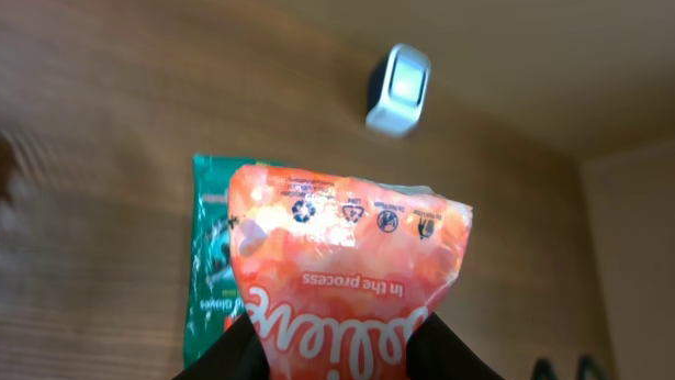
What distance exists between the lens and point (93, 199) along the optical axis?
398mm

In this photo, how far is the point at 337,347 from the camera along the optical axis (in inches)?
2.72

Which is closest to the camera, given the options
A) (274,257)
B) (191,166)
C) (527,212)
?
(274,257)

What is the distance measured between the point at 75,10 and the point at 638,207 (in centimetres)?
118.5

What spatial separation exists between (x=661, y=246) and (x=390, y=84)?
763 mm

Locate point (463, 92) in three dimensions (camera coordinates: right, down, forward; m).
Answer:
(0.276, -0.212, 0.773)

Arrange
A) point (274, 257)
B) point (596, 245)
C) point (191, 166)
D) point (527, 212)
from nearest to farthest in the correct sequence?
point (274, 257)
point (191, 166)
point (527, 212)
point (596, 245)

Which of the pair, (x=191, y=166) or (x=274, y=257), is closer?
(x=274, y=257)

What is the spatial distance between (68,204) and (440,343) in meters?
0.45

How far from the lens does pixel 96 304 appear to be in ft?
1.23

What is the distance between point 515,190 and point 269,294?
0.85 meters

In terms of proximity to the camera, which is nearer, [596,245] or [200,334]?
[200,334]

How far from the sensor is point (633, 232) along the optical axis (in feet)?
2.83

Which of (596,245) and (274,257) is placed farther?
(596,245)

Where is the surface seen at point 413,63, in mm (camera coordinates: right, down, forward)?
(130, -217, 606)

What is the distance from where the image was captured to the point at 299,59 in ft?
1.95

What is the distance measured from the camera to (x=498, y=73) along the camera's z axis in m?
0.70

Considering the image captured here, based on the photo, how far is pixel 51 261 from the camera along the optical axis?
1.199 feet

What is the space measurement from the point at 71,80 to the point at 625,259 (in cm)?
115.5

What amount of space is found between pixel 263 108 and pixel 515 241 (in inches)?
23.19

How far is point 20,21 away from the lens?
409mm

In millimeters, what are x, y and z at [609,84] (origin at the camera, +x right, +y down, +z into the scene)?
(542, -211, 695)

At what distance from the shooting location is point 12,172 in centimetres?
36.9
